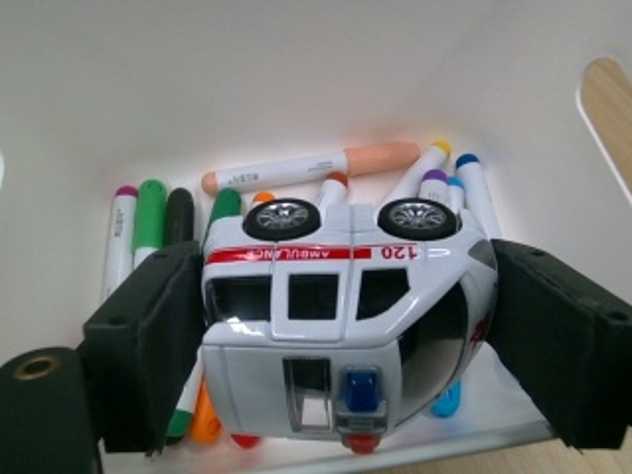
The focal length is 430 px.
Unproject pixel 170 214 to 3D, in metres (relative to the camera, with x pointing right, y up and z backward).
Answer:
(-0.080, 0.013, -0.236)

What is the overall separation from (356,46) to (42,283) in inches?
7.30

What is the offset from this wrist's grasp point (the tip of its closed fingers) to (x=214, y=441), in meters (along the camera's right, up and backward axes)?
(-0.054, -0.090, -0.087)

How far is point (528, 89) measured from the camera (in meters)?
0.214

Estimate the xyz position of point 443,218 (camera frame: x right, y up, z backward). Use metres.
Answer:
(0.027, 0.004, -0.091)

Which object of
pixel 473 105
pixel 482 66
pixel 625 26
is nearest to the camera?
pixel 625 26

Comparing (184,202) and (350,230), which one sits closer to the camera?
(350,230)

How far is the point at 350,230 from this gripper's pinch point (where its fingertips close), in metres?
0.024

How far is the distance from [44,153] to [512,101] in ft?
0.777

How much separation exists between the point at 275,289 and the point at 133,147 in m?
0.198

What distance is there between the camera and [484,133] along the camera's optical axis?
25.4cm

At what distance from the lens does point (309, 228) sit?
9.1cm

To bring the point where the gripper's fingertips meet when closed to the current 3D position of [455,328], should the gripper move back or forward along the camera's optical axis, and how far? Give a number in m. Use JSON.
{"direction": "back", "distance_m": 0.027}

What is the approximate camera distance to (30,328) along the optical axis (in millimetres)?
176

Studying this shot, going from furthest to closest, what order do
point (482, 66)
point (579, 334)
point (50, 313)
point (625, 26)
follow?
point (482, 66), point (50, 313), point (625, 26), point (579, 334)

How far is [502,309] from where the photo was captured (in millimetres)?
91

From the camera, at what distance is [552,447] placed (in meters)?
0.209

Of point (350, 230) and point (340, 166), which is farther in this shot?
point (340, 166)

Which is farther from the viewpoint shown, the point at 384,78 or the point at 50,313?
the point at 384,78

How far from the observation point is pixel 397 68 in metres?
0.228

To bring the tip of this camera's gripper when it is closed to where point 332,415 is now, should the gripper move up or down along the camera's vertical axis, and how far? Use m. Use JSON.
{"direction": "down", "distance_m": 0.027}

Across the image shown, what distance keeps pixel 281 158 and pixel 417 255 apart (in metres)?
0.193

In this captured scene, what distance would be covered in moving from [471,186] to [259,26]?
0.146 m

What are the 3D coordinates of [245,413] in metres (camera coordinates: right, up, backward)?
(-0.014, -0.034, -0.083)

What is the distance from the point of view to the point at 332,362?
0.076m

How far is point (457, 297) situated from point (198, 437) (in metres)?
0.161

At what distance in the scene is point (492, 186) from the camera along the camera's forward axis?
259 millimetres
